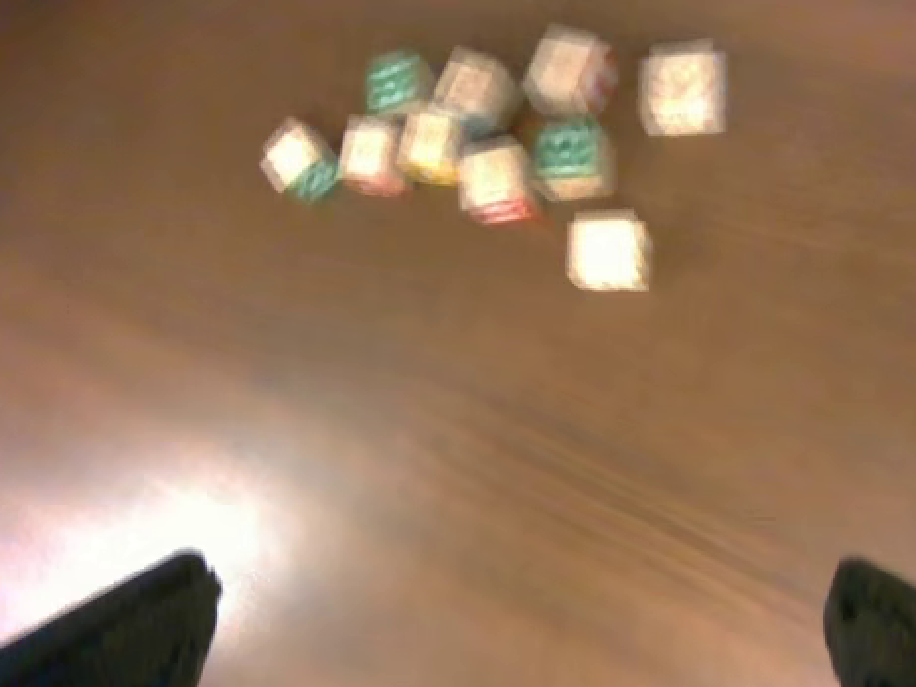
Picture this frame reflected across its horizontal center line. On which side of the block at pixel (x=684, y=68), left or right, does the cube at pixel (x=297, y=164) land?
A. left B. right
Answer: A. left
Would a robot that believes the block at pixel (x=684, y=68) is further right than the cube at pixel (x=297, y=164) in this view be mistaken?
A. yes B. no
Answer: B. no
